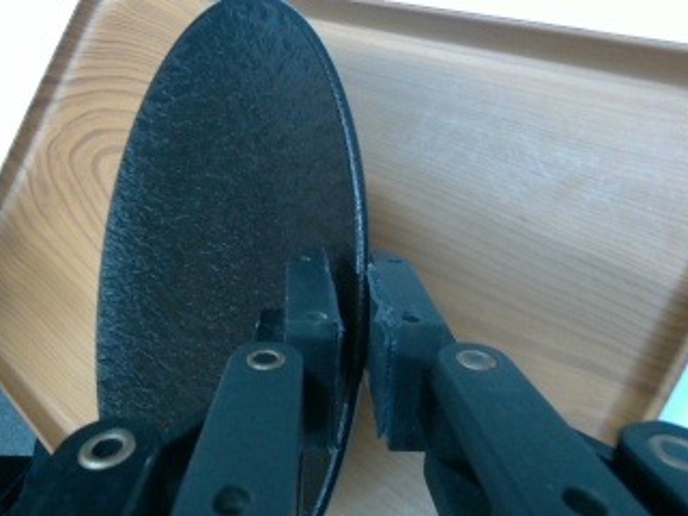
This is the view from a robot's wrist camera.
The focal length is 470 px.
Q1. Is the distance from the camera to the spot at pixel (x=310, y=271) smaller than the distance from the camera to the spot at pixel (x=181, y=211)?
A1. yes

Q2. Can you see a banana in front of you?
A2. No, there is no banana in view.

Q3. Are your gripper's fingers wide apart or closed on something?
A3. They are closed on the edge of a thin black object.

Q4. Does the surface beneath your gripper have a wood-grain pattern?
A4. Yes, it has a light brown wood-grain pattern.

Q5. What's the distance from my viewpoint to the tray at (x=540, y=194) in millimetres?
A5. about 170 mm

